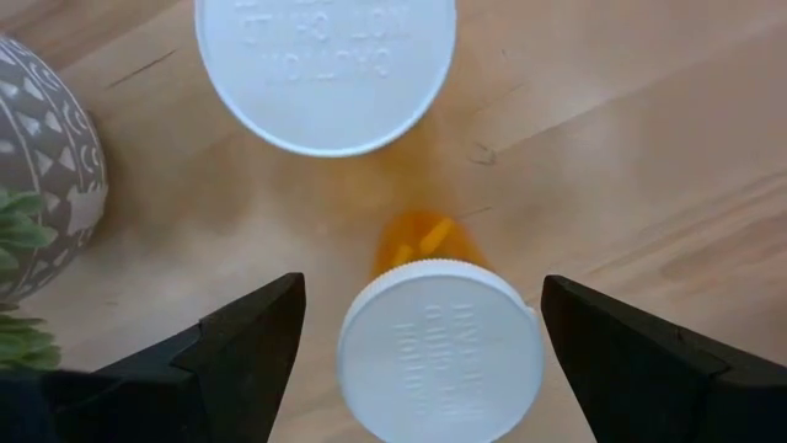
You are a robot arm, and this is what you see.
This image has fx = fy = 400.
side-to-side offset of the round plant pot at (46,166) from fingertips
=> 4.0 inches left
